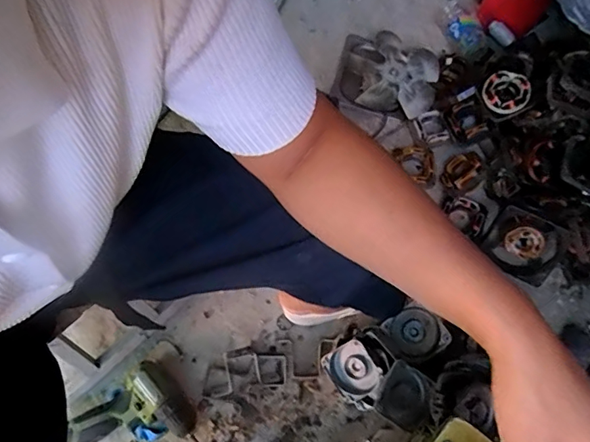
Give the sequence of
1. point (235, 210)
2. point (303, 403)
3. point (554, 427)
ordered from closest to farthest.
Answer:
point (554, 427), point (235, 210), point (303, 403)

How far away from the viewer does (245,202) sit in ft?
1.516

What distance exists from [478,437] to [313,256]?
0.660ft

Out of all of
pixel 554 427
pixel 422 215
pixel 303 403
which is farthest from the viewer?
pixel 303 403

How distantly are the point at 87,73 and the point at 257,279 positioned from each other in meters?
0.286

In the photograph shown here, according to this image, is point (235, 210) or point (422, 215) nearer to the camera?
point (422, 215)

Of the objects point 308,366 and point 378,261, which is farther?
point 308,366

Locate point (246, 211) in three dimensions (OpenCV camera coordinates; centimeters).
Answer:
(-4.7, -0.9, 46.3)

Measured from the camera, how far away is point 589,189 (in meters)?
0.796

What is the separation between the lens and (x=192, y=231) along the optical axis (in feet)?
1.609

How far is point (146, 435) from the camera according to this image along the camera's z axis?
791 mm

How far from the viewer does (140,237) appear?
0.507 m

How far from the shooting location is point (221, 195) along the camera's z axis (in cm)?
47.6

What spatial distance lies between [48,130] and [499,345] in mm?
283

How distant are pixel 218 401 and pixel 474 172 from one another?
0.601 metres

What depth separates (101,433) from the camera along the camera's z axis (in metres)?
0.782

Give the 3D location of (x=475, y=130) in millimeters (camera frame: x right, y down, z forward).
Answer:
(339, -171, 910)

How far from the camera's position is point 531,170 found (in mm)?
838

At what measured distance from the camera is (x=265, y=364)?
0.830m

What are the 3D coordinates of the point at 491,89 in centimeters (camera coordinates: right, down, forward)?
(35.3, -23.6, 86.8)

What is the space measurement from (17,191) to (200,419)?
64.3cm

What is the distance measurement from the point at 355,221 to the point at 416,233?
4.4 centimetres
